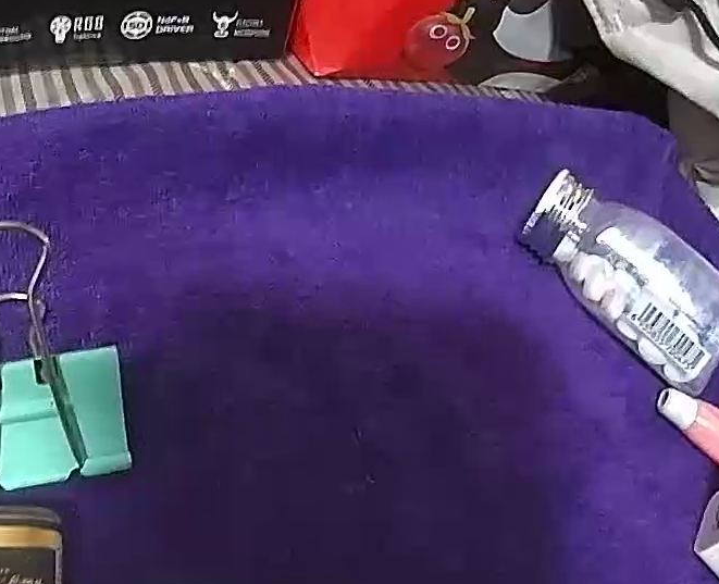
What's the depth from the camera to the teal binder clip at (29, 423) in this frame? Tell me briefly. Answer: About 4.6 inches.
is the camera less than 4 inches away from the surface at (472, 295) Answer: no
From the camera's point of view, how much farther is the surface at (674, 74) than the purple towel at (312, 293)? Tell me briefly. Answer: Estimated 2.3 inches.
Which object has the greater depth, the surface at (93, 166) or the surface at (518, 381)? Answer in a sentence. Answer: The surface at (518, 381) sits farther back.
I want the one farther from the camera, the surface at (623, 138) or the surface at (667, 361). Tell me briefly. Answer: Farther: the surface at (623, 138)
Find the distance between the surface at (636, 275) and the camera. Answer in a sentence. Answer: It's about 8.2 inches away.
